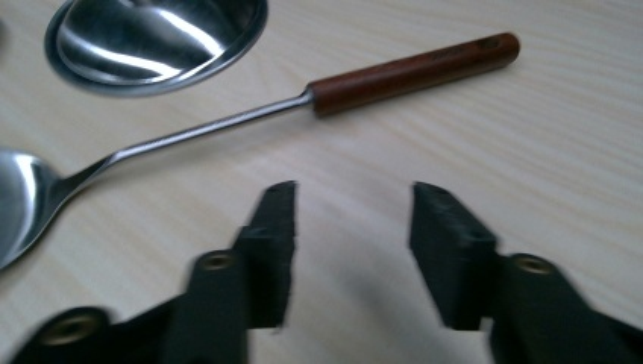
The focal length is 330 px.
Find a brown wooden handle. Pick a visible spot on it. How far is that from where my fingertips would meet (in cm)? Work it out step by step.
Where the fingertips would meet: at (346, 207), depth ≈ 11.2 cm
Brown wooden handle: at (358, 87), depth ≈ 16.9 cm
Forward = object depth - fingertip depth = 16.9 - 11.2 = 5.7 cm
Right of the fingertips ≈ 1.1 cm
Down from the fingertips ≈ -5.7 cm
Distance = √(forward² + right² + down²) = √(5.7² + 1.1² + (-5.7)²) = 8.1 cm
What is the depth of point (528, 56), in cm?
19.6
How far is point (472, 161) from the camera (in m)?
0.162
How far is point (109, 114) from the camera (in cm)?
18.5
